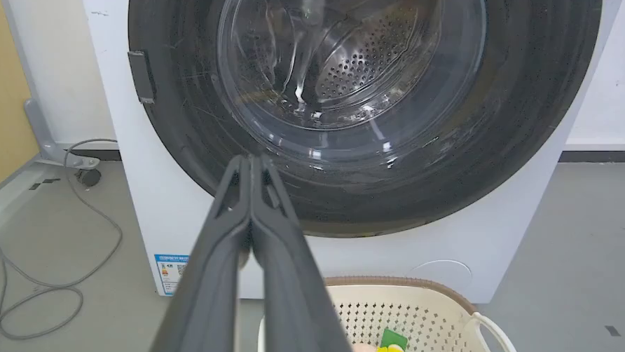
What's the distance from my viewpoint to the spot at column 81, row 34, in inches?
Approximately 32.0 inches
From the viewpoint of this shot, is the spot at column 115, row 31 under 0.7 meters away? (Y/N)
Y
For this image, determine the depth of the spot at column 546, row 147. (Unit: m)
Approximately 0.492 meters
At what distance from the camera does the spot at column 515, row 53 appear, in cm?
Approximately 38.1 centimeters
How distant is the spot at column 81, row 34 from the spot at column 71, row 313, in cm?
Approximately 70.3 centimeters
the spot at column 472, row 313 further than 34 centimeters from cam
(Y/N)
Y
